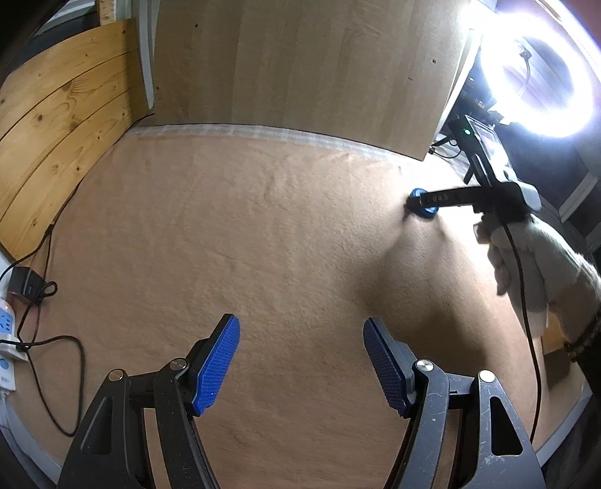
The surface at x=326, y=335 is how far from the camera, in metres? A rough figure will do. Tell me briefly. That's 0.19 m.
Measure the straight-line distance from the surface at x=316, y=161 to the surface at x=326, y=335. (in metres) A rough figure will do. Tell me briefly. 0.24 m or so.
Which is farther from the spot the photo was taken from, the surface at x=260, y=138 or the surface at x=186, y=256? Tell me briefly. The surface at x=260, y=138 is deeper.
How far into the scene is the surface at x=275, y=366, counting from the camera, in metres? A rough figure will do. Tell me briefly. That's 0.17 m.
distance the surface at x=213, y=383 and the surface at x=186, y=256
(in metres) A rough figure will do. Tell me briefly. About 0.17 m.
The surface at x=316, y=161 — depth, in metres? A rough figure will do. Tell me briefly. 0.32 m or so.
